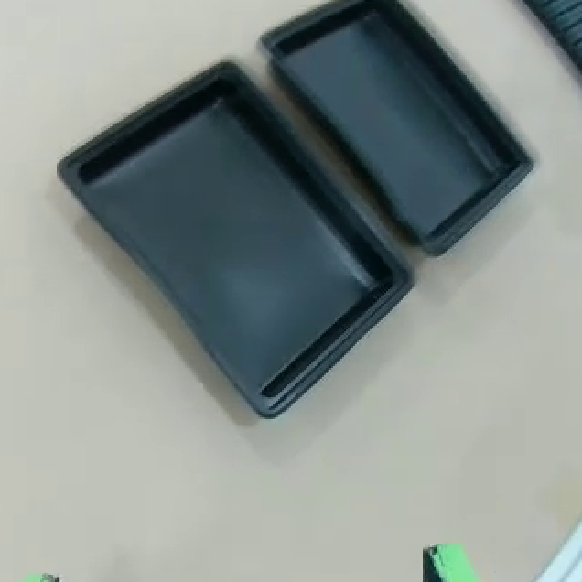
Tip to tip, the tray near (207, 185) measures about 19 cm.
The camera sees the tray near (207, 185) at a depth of 40 cm.
